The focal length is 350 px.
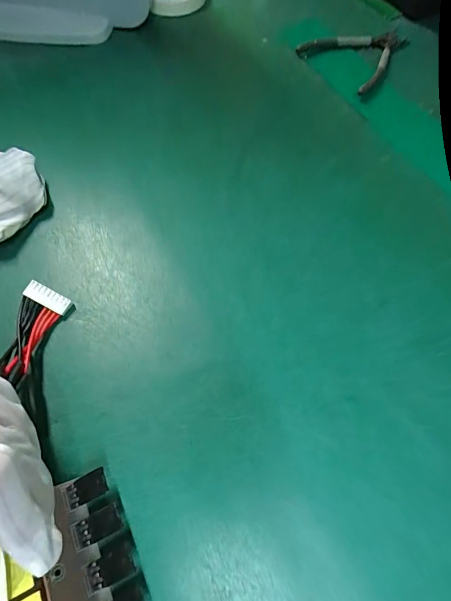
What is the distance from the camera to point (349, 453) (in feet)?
0.84

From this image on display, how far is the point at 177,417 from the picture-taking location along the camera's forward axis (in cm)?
26.6

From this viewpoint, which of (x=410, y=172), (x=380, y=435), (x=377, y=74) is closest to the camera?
(x=380, y=435)

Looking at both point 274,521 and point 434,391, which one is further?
point 434,391

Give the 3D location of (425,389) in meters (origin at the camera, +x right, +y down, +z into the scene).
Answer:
(0.155, 0.069, 0.276)

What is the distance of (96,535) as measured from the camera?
217 millimetres

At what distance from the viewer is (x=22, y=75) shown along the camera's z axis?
0.48m

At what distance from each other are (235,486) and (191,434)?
4.7 cm

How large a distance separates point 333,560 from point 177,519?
104mm

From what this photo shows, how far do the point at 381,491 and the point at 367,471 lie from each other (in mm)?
14

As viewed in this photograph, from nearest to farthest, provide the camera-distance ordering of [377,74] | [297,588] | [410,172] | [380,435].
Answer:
[297,588] → [380,435] → [410,172] → [377,74]

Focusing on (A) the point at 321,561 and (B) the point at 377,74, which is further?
(B) the point at 377,74

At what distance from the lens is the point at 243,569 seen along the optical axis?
22.3 cm

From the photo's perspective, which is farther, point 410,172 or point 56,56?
point 56,56

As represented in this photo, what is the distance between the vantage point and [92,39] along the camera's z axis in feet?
1.43

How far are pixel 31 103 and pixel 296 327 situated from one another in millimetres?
529

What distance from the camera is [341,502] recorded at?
243mm

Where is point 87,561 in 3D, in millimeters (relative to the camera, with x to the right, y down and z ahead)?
(-83, 158, 215)

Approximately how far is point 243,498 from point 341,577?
0.07m

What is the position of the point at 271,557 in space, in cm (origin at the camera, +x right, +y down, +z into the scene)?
(3.0, 16.5, 22.7)

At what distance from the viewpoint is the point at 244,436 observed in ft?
0.86

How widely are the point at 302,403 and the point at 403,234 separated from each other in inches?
7.64

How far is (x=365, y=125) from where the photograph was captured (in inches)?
15.90
